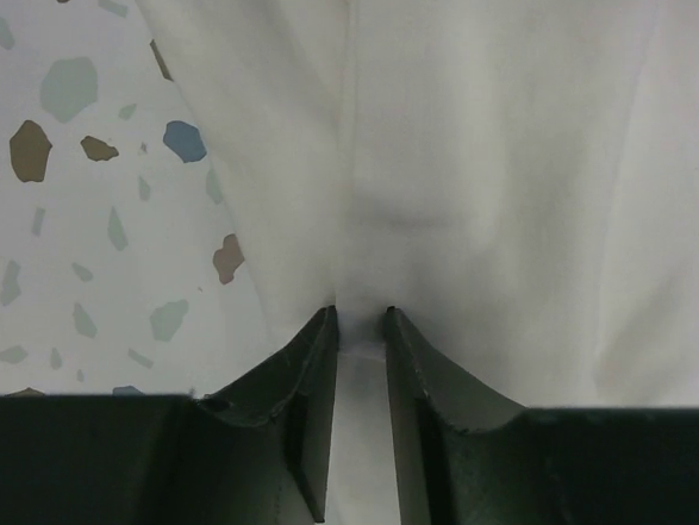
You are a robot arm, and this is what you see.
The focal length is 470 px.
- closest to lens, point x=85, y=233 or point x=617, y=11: point x=617, y=11
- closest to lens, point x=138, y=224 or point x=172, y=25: point x=172, y=25
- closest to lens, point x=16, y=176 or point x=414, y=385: point x=414, y=385
